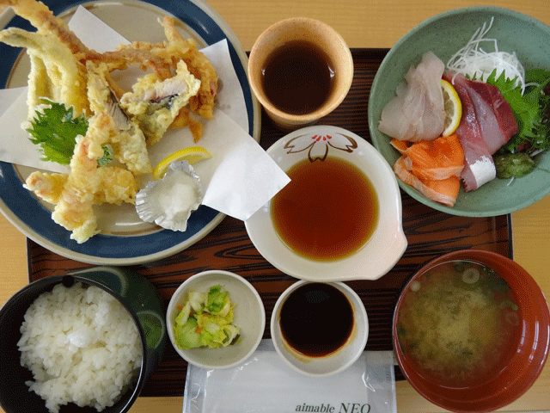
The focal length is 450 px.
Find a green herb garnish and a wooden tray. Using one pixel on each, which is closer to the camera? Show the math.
Green herb garnish: pixel (59, 132), depth ≈ 34.4 cm
Wooden tray: pixel (268, 280), depth ≈ 38.8 cm
Comparison: 34.4 < 38.8
Closer: green herb garnish
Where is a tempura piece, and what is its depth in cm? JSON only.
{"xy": [194, 67], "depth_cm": 35.8}
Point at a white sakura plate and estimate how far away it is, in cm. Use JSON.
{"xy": [384, 227], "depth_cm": 34.3}
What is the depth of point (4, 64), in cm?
36.4
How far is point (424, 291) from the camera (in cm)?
38.5
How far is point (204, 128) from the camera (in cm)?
37.6
